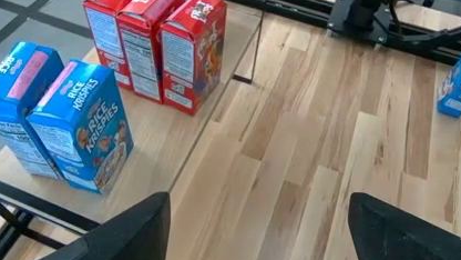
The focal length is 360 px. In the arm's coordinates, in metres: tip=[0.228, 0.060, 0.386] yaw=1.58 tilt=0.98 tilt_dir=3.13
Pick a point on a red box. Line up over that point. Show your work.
Red box: at (193, 28)
Going straight down, the gripper lands: below the image
Gap right in the image ≈ -0.045 m
Gap up in the image ≈ 0.250 m
Image right, in the arm's axes = (cos(yaw), sin(yaw)) = (cos(1.58), sin(1.58)) = (-0.009, 1.000)
Image up, in the arm's axes = (-sin(yaw), cos(yaw)) = (-1.000, -0.009)
Move = gap right * image right + gap up * image up = -0.045 * (-0.009, 1.000) + 0.250 * (-1.000, -0.009) = (-0.250, -0.047) m
New position = tip + move = (0.228, 0.060) + (-0.250, -0.047) = (-0.022, 0.013) m
Length of the move = sqrt((-0.250)^2 + (-0.047)^2) = 0.254 m
Lined up before the move (within 0.02 m)? 0.254 >= 0.02, so no
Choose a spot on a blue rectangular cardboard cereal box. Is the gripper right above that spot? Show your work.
Blue rectangular cardboard cereal box: at (11, 90)
Going straight down, the gripper lands: below the image
Gap right in the image ≈ -0.189 m
Gap up in the image ≈ 0.161 m
Image right, in the arm's axes = (cos(yaw), sin(yaw)) = (cos(1.58), sin(1.58)) = (-0.009, 1.000)
Image up, in the arm's axes = (-sin(yaw), cos(yaw)) = (-1.000, -0.009)
Move = gap right * image right + gap up * image up = -0.189 * (-0.009, 1.000) + 0.161 * (-1.000, -0.009) = (-0.159, -0.190) m
New position = tip + move = (0.228, 0.060) + (-0.159, -0.190) = (0.069, -0.130) m
Length of the move = sqrt((-0.159)^2 + (-0.190)^2) = 0.248 m
Lined up (within 0.02 m)? 0.248 >= 0.02, so no
